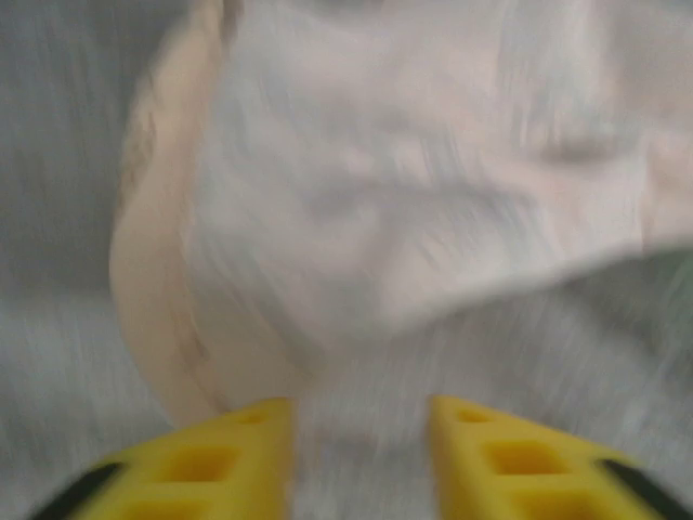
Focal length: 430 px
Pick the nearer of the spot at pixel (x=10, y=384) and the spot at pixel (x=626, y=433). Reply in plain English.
Out of the spot at pixel (x=10, y=384) and the spot at pixel (x=626, y=433), closest to the camera is the spot at pixel (x=10, y=384).
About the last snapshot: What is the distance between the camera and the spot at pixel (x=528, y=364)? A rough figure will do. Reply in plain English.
From the lens, the spot at pixel (x=528, y=364) is about 32 cm away.
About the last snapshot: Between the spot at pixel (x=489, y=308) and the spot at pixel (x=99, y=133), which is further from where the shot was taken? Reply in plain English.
Of the spot at pixel (x=99, y=133) and the spot at pixel (x=489, y=308), the one with the larger depth is the spot at pixel (x=489, y=308).
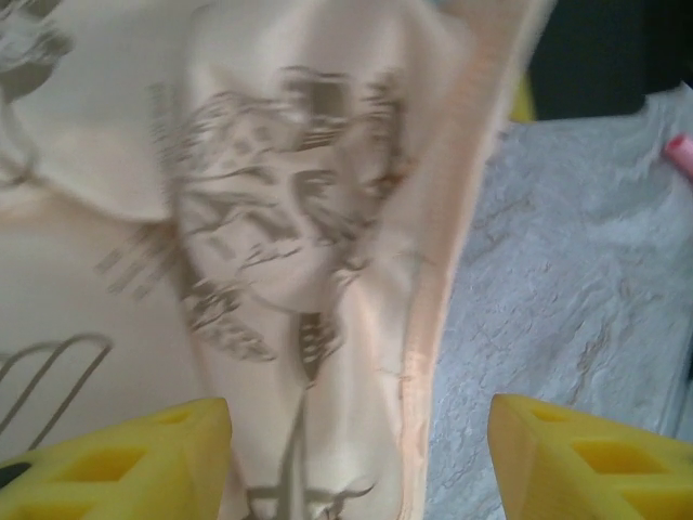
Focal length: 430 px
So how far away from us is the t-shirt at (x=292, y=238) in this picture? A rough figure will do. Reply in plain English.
Relative to the camera, the t-shirt at (x=292, y=238) sits at a depth of 15 cm.
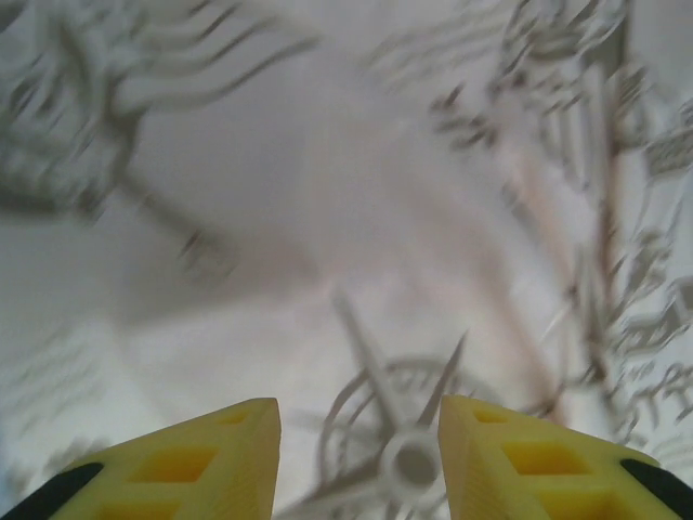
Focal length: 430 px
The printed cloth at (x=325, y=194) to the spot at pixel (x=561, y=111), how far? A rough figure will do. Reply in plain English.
The printed cloth at (x=325, y=194) and the spot at pixel (x=561, y=111) are 11 cm apart.
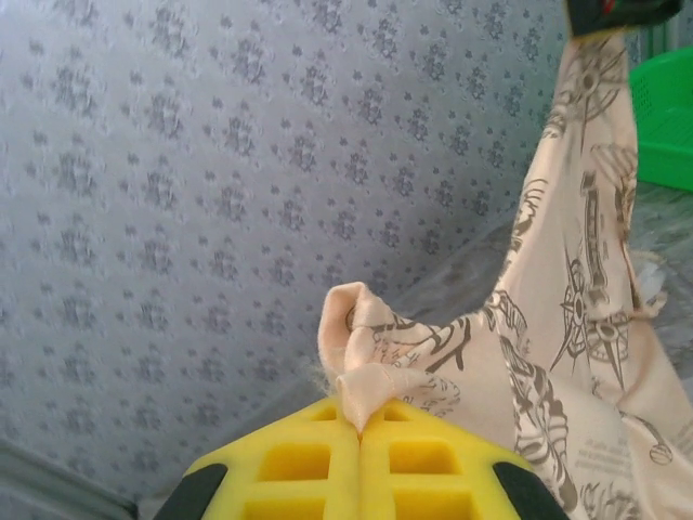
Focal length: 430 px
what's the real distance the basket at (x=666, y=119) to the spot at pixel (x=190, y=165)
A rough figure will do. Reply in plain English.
A string stretched from the basket at (x=666, y=119) to the spot at pixel (x=190, y=165) would measure 79 cm.
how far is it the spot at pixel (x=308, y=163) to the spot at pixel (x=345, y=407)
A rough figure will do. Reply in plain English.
The direct distance between the spot at pixel (x=308, y=163) and the spot at pixel (x=345, y=407) works out to 53 cm.
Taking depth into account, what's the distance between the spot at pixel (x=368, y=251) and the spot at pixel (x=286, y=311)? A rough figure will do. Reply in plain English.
The spot at pixel (x=368, y=251) and the spot at pixel (x=286, y=311) sit about 16 cm from each other.
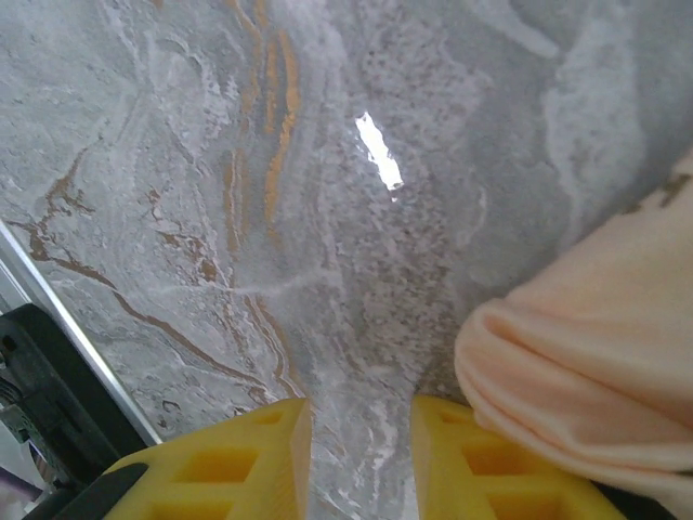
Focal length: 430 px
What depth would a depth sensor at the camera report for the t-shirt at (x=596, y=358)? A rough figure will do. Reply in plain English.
The t-shirt at (x=596, y=358) lies at roughly 6 cm from the camera.
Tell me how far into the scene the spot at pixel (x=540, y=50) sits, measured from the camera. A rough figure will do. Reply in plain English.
Looking through the camera, the spot at pixel (x=540, y=50) is about 6 cm away.
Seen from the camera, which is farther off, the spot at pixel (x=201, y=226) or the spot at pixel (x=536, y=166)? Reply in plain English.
Between the spot at pixel (x=201, y=226) and the spot at pixel (x=536, y=166), the one lying at greater depth is the spot at pixel (x=201, y=226).
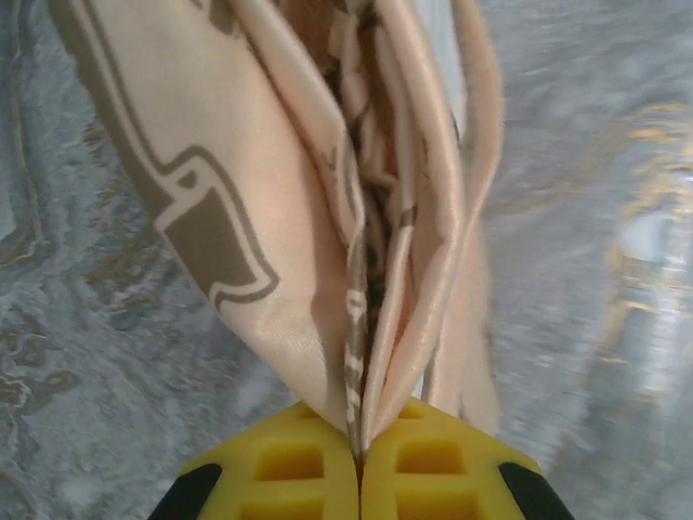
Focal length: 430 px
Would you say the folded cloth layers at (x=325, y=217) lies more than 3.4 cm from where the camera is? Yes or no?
yes
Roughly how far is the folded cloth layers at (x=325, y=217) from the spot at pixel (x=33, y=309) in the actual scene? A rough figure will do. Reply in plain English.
The distance of the folded cloth layers at (x=325, y=217) from the spot at pixel (x=33, y=309) is about 20 cm.
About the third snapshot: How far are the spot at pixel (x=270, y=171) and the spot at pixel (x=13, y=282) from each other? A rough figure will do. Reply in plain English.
From the spot at pixel (x=270, y=171) to the spot at pixel (x=13, y=282) it is 9 cm.
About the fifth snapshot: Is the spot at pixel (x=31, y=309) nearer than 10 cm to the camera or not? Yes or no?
no
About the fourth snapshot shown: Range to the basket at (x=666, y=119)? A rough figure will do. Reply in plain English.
The basket at (x=666, y=119) lies at roughly 73 cm from the camera.
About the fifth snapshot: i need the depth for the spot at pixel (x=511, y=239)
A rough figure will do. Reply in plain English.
The range from the camera to the spot at pixel (x=511, y=239) is 7 cm.
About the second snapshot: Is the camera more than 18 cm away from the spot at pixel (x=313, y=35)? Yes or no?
no
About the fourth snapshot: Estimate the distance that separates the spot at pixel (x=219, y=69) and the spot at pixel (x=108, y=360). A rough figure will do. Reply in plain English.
The vector from the spot at pixel (x=219, y=69) to the spot at pixel (x=108, y=360) has a length of 40 cm.
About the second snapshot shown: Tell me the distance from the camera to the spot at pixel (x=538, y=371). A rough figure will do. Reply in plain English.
By my estimate, the spot at pixel (x=538, y=371) is 27 cm from the camera.
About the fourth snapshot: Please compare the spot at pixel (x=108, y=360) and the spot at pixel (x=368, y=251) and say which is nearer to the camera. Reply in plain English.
In the comparison between the spot at pixel (x=108, y=360) and the spot at pixel (x=368, y=251), the closer to the camera is the spot at pixel (x=108, y=360).
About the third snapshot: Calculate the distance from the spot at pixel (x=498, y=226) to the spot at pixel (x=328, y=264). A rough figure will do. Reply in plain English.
The vector from the spot at pixel (x=498, y=226) to the spot at pixel (x=328, y=264) has a length of 8 cm.
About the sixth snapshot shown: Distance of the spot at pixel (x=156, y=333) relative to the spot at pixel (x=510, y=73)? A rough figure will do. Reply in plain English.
The estimated distance from the spot at pixel (x=156, y=333) to the spot at pixel (x=510, y=73) is 19 cm.
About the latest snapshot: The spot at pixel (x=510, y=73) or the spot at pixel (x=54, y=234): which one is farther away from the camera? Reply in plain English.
Of the two, the spot at pixel (x=510, y=73) and the spot at pixel (x=54, y=234), the farther is the spot at pixel (x=54, y=234).
